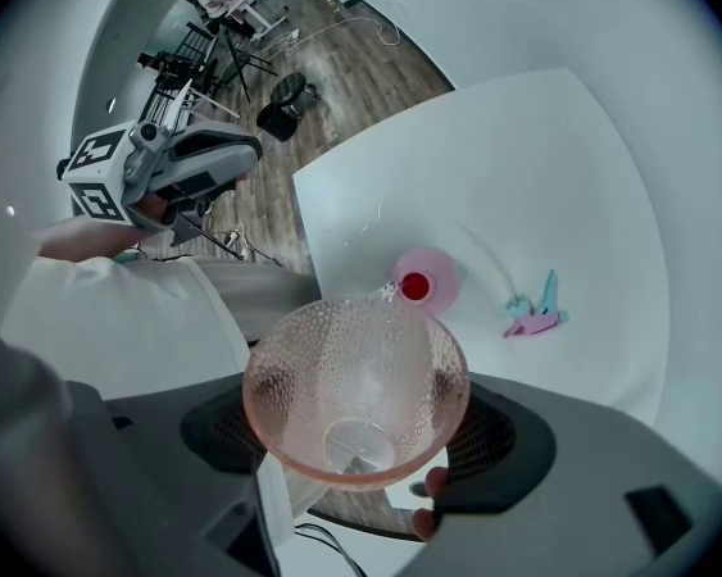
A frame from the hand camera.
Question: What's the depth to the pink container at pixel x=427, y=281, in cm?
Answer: 13.6 centimetres

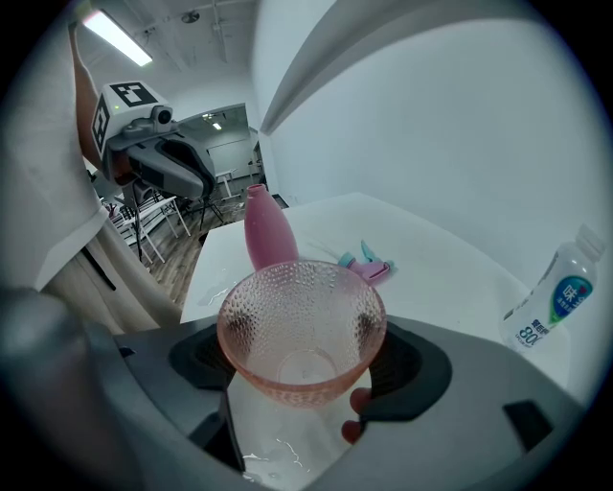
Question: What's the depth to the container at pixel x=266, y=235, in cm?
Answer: 20.1 centimetres

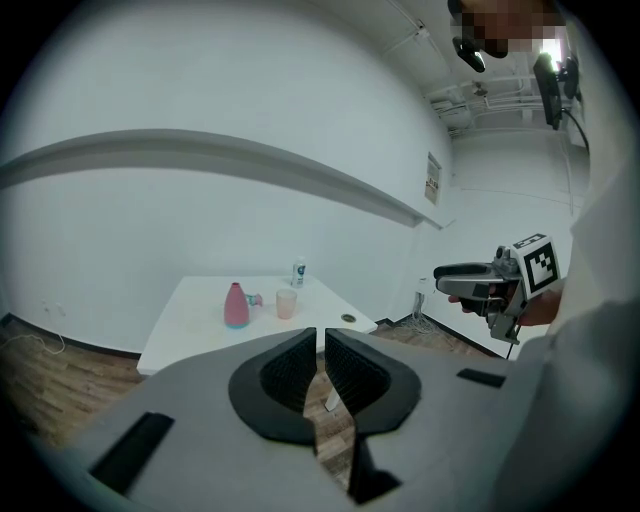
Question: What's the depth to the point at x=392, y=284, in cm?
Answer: 169.5 centimetres

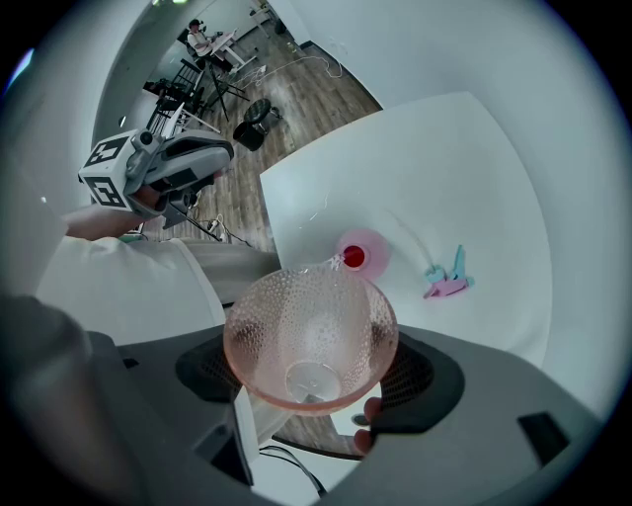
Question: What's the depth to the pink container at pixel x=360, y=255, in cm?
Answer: 13.4 centimetres

